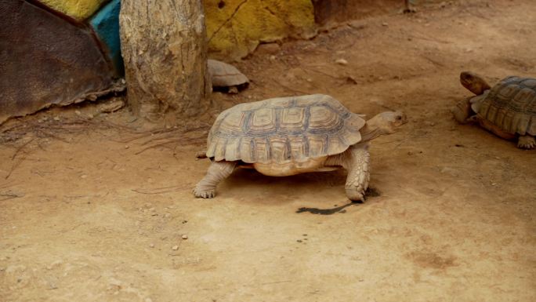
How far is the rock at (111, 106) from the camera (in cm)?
683.2
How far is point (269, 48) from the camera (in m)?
8.797
